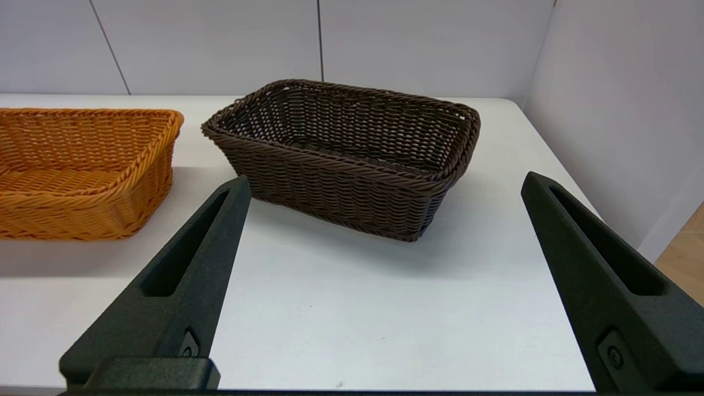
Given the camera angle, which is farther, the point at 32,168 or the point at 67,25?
the point at 67,25

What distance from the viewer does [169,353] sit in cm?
6.8

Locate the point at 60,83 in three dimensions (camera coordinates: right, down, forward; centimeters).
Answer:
(-58.6, -23.4, 70.5)

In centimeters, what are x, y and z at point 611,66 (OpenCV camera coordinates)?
(31.6, -16.3, 43.0)

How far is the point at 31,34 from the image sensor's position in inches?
25.45

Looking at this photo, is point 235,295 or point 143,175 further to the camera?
point 143,175

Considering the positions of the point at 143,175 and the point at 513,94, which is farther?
the point at 513,94

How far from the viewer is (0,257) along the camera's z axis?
1.227ft

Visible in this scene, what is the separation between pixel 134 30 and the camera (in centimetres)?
62.9

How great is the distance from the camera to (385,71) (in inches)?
25.58

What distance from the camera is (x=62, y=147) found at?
47.2cm

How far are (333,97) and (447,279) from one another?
11.49 inches

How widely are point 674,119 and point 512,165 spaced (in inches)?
6.95

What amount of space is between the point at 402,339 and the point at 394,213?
117 mm

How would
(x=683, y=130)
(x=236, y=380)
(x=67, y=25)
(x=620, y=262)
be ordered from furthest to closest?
(x=67, y=25) > (x=683, y=130) > (x=236, y=380) > (x=620, y=262)

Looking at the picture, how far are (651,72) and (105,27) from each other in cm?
81.7

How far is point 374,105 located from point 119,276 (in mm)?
354

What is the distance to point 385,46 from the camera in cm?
62.0

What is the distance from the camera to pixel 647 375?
0.068 m

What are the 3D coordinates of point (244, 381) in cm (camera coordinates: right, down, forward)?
(-8.3, 13.9, 27.0)

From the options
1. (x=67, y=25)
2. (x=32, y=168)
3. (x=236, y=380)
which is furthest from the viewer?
(x=67, y=25)

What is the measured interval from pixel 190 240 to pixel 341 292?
25.4 cm

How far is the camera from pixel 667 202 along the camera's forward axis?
34.8cm
